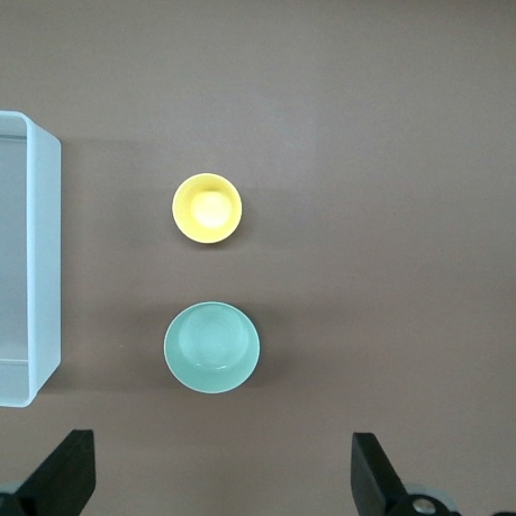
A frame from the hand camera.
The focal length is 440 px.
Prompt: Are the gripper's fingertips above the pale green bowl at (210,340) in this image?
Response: No.

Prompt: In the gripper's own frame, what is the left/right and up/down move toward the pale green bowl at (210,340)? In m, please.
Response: Go 0.048 m to the left and 0.064 m down.

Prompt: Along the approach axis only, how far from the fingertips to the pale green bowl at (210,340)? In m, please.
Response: 0.425 m more.

